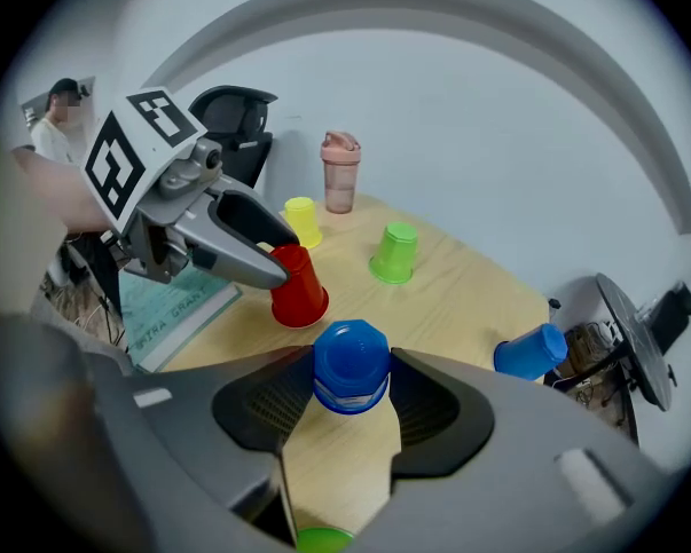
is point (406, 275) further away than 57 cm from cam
No.
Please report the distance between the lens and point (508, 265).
62.9 cm.
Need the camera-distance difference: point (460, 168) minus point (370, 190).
-17.4 cm.
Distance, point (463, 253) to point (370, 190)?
46.8 cm.
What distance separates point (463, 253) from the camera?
32.3 cm.
